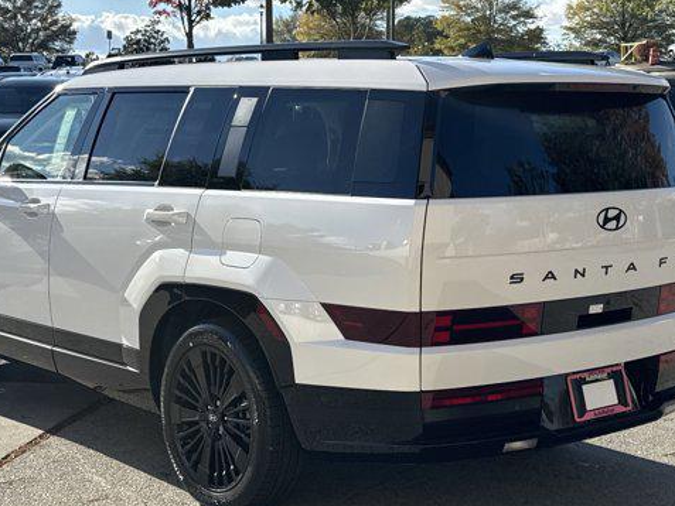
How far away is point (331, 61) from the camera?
397 cm

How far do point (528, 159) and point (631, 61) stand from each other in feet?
100

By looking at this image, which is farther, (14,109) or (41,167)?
(14,109)

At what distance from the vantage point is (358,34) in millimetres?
50374

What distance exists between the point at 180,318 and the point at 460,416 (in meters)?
1.35

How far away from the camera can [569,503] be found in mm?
4274

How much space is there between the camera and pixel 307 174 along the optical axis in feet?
12.6

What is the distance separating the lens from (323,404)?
3.69 m

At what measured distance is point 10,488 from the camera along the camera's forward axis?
437cm

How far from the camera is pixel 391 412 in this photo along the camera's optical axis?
11.7ft

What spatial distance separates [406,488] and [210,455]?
90 cm

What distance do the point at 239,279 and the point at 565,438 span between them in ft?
4.45

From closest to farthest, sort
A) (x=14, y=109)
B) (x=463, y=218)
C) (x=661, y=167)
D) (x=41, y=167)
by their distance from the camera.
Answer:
(x=463, y=218)
(x=661, y=167)
(x=41, y=167)
(x=14, y=109)

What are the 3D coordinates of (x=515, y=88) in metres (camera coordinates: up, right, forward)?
(0.61, 0.66, 3.71)

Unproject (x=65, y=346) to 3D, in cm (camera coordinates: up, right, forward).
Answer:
(-46, -132, 484)

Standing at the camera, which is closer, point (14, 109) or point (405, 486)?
point (405, 486)

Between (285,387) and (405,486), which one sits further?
(405,486)

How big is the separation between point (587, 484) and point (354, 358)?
5.08ft

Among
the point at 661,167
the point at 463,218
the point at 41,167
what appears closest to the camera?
the point at 463,218

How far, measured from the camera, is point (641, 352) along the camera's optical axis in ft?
13.1

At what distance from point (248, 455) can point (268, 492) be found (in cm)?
16

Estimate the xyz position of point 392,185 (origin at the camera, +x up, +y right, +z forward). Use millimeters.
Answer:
(237, 194, 3541)

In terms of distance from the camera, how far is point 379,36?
178ft
